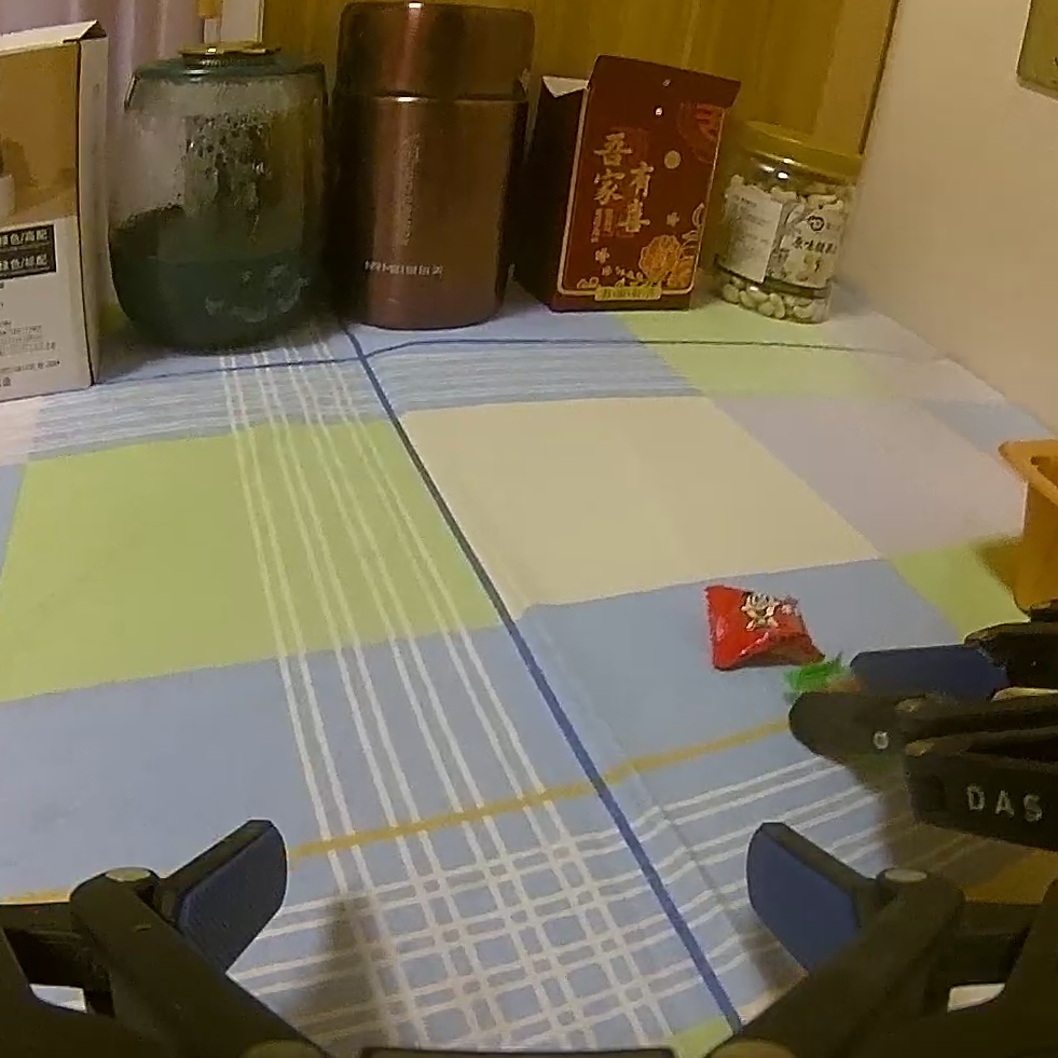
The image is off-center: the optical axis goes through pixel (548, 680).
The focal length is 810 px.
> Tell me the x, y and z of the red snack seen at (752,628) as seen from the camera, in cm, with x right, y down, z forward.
(7.8, -0.3, 26.0)
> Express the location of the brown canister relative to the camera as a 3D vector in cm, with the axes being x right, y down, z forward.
(-4.6, -27.7, 35.9)
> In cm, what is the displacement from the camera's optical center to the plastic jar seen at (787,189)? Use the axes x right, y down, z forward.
(18.8, -31.1, 47.6)
